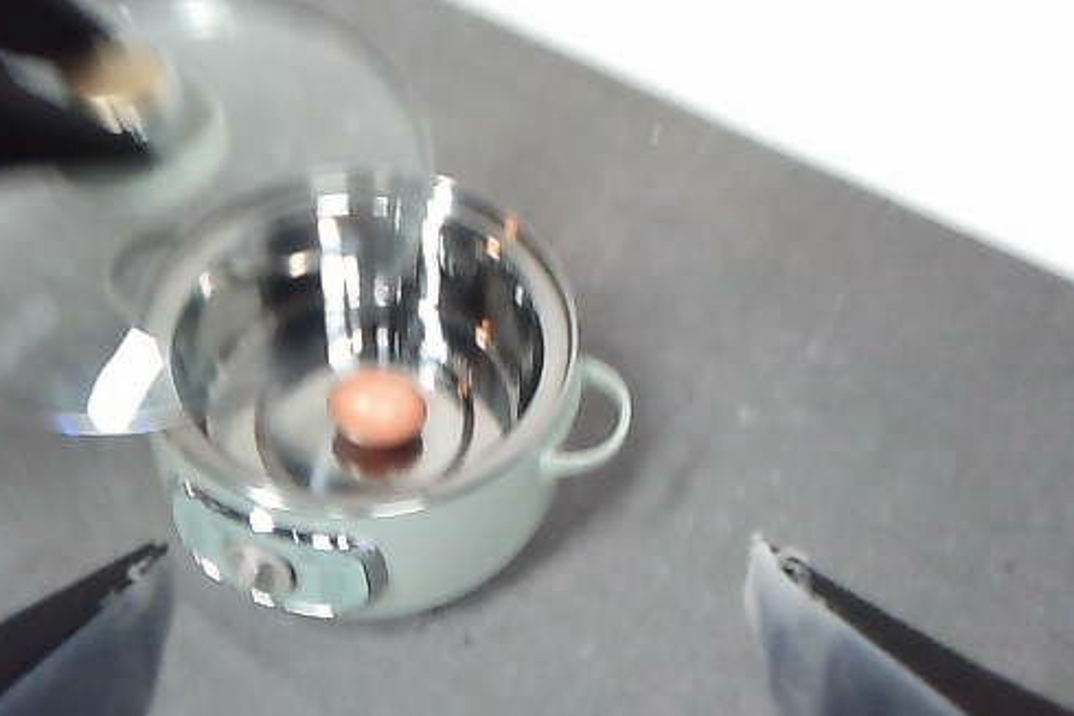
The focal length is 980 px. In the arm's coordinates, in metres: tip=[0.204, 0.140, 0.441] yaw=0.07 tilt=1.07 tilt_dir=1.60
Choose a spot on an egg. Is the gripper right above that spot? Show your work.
Egg: pixel (373, 403)
Where the gripper would land: below the image
Offset right in the image ≈ -0.032 m
Offset up in the image ≈ 0.280 m
Image right, in the arm's axes = (cos(yaw), sin(yaw)) = (cos(0.07), sin(0.07)) = (0.998, 0.070)
Image up, in the arm's axes = (-sin(yaw), cos(yaw)) = (-0.070, 0.998)
Move = offset right × image right + offset up × image up = -0.032 × (0.998, 0.070) + 0.280 × (-0.070, 0.998) = (-0.052, 0.277) m
Goal = tip + move = (0.204, 0.140) + (-0.052, 0.277) = (0.152, 0.417) m
Distance to move = √((-0.052)² + 0.277²) = 0.282 m
Lined up (within 0.02 m)? 0.282 ≥ 0.02, so no
